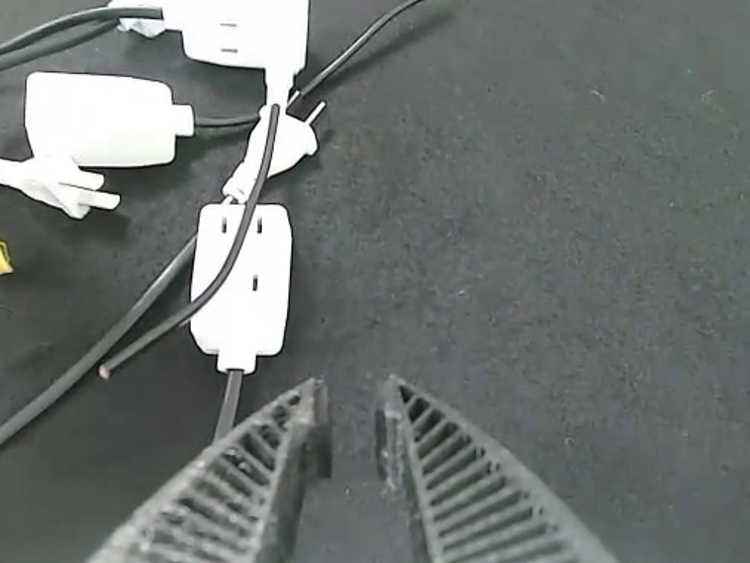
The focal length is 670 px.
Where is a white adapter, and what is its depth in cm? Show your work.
Position in the image: (101, 120)
Opposite edges: (106, 167), (111, 76)
Size in pixels = √((111 − 106)² + (167 − 76)²) = 91 px
Real size ≈ 3.3 cm
Distance = focal length × real size / size in pixels = 670 × 3.3 / 91 = 24.3 cm
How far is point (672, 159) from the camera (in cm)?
27.1
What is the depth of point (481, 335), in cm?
23.3
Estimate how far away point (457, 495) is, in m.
0.098
